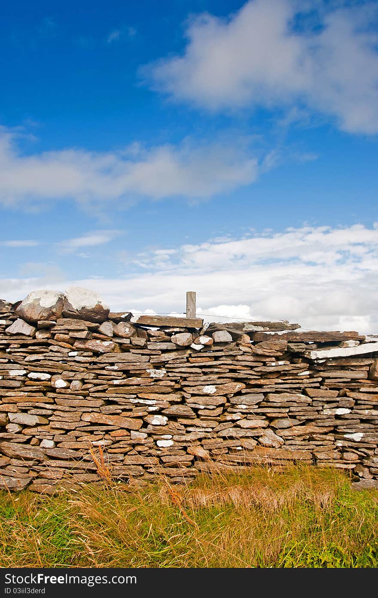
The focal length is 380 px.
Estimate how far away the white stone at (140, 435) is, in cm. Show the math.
Edges: (130, 434), (147, 437)
True span ~ 22.9 cm
Span in the image = sqrt((147 - 130)**2 + (437 - 434)**2) = 17 px
Distance = focal length * true span / span in the image = 380 * 22.9 / 17 = 511.9 cm
